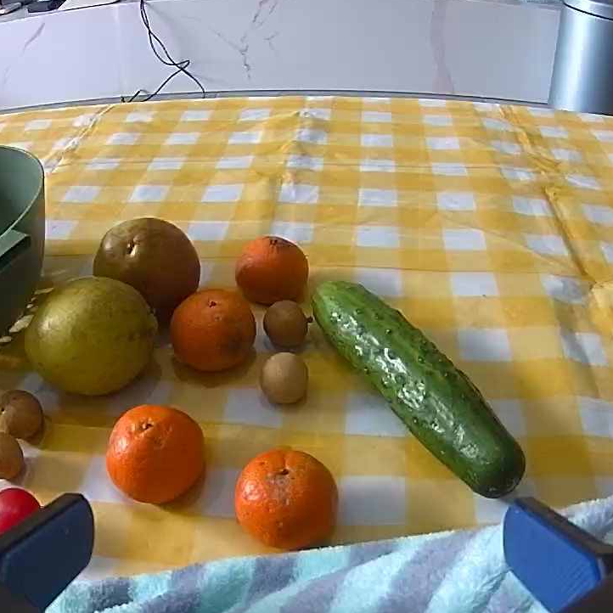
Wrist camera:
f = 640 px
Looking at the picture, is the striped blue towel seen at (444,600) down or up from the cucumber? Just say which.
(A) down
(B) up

(A)

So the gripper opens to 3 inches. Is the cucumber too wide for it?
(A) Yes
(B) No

(B)

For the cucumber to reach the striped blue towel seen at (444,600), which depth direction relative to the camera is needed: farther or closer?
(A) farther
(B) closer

(B)

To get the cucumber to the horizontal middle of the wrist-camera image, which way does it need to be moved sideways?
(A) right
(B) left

(B)

